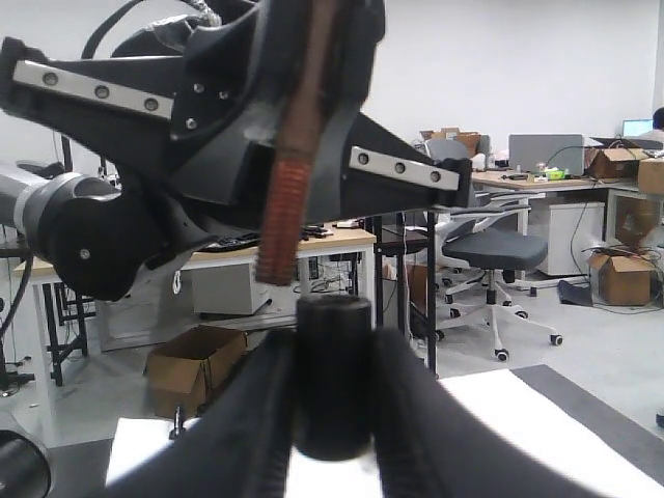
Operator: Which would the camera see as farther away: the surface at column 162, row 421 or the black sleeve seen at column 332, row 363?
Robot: surface at column 162, row 421
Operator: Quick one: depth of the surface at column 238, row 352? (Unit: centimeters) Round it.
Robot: 221
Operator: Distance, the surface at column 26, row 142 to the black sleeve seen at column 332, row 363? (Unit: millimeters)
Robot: 4062
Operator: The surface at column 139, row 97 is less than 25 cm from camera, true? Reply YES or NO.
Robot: YES.
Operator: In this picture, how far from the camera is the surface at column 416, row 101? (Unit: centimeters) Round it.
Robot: 462
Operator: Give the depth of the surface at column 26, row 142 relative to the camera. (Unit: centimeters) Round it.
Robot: 353
